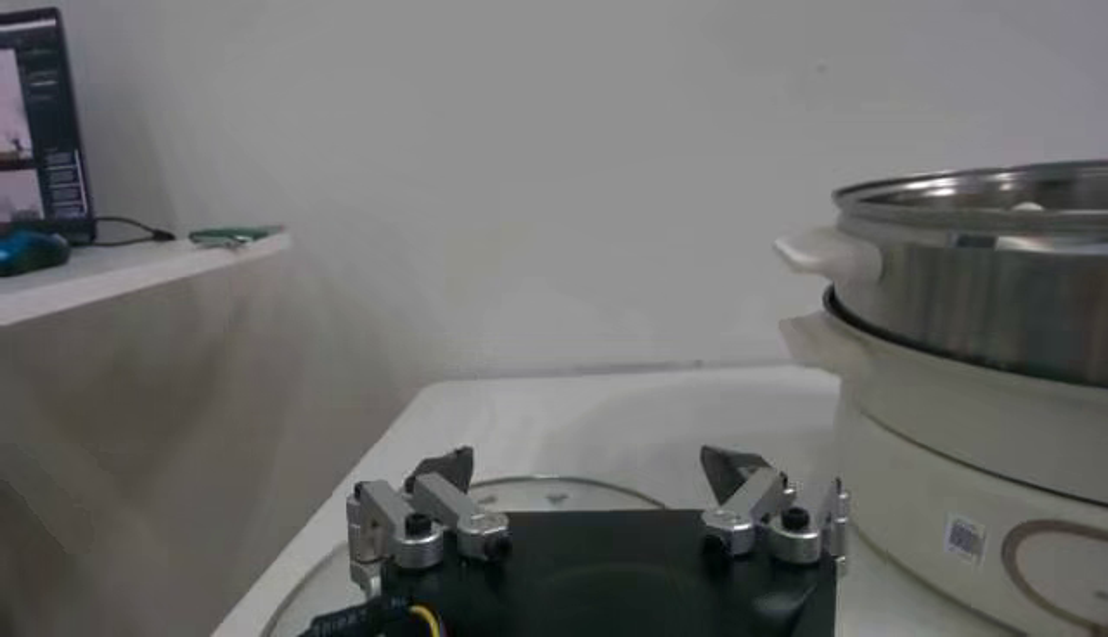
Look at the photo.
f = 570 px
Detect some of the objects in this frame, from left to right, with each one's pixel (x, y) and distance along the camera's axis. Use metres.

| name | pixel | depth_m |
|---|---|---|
| blue computer mouse | [21, 251] | 0.435 |
| laptop | [44, 182] | 0.632 |
| green flat object | [222, 236] | 0.517 |
| white electric steamer pot | [980, 469] | 0.274 |

